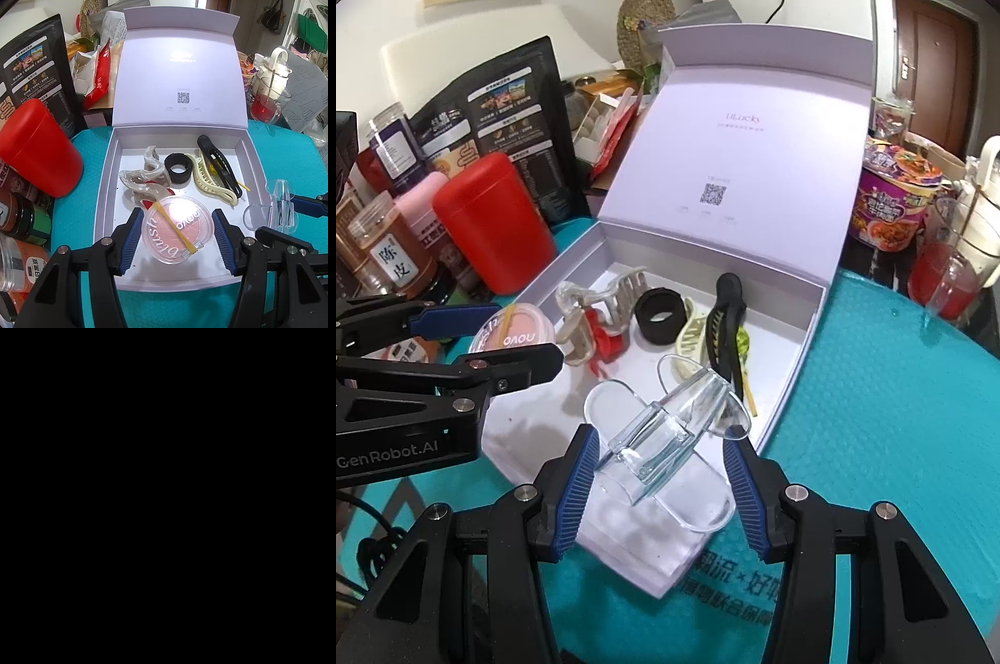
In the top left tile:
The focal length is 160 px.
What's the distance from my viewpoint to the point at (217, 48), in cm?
Approximately 22.5 centimeters

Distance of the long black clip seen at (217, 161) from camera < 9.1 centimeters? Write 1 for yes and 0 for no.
0

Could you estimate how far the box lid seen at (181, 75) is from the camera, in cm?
Approximately 22.7 centimeters

